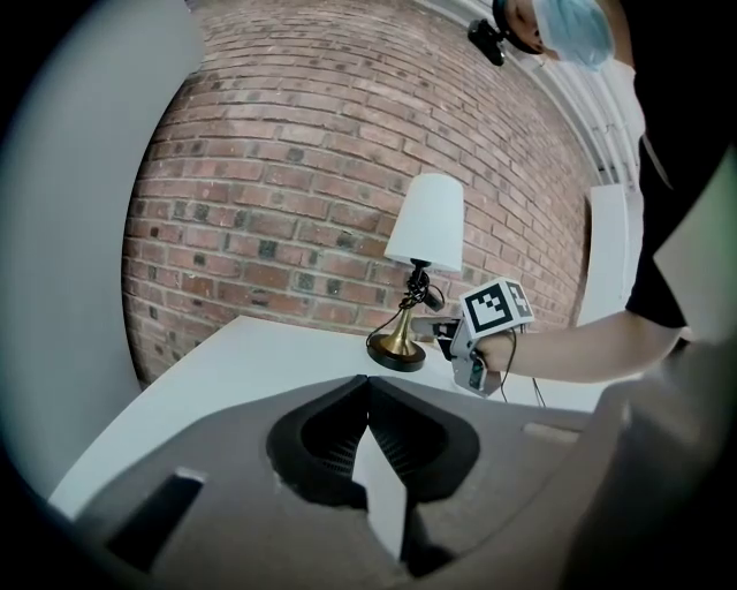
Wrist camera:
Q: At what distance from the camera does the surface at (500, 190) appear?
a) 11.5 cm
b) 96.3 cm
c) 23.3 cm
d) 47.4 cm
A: d)
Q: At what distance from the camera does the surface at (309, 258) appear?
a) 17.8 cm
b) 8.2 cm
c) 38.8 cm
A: c)
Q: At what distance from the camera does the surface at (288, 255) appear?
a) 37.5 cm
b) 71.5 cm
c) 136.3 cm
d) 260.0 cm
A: a)
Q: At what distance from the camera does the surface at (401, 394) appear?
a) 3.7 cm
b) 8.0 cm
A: b)
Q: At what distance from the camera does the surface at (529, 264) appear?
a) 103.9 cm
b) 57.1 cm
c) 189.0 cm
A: b)
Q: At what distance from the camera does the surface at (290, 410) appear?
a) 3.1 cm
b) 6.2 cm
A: b)
